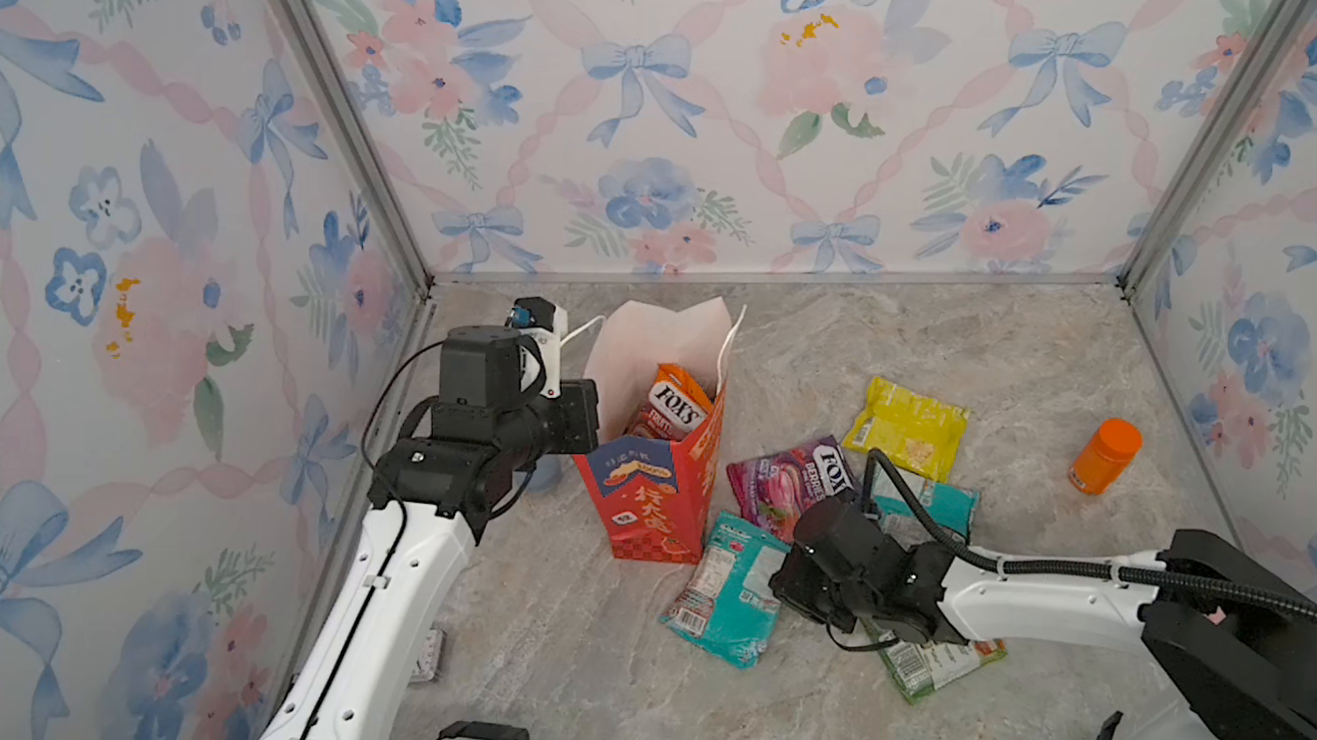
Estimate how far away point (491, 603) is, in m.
0.89
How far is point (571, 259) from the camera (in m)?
1.24
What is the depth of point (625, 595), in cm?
89.8
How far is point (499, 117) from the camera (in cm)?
104.2
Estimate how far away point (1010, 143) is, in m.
1.07
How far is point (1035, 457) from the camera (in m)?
1.02
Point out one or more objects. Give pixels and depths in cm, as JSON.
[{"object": "orange plastic bottle", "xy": [1112, 445], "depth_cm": 91.5}, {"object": "small square clock", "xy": [425, 668], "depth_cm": 81.6}]
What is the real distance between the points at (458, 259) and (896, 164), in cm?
72.6
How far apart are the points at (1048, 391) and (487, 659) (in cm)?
83.6
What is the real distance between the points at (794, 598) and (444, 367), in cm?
42.5
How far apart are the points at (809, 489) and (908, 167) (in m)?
0.51
